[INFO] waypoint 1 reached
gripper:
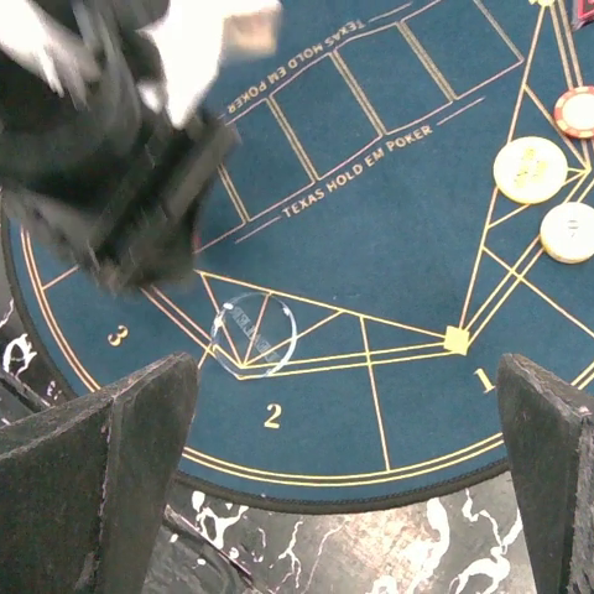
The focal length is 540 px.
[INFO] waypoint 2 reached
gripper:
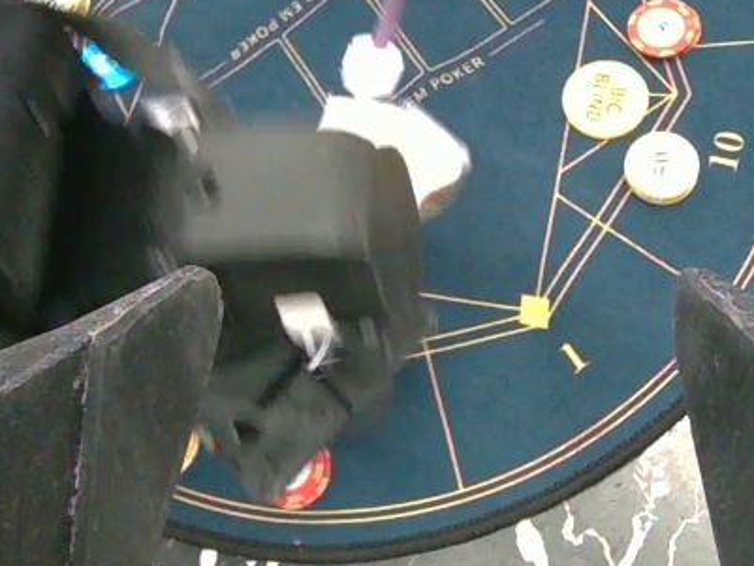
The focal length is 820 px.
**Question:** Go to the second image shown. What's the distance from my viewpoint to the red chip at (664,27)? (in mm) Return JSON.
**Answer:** {"answer_mm": 494}

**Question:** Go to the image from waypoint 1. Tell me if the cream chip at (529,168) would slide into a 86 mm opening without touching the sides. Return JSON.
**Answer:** {"answer": true}

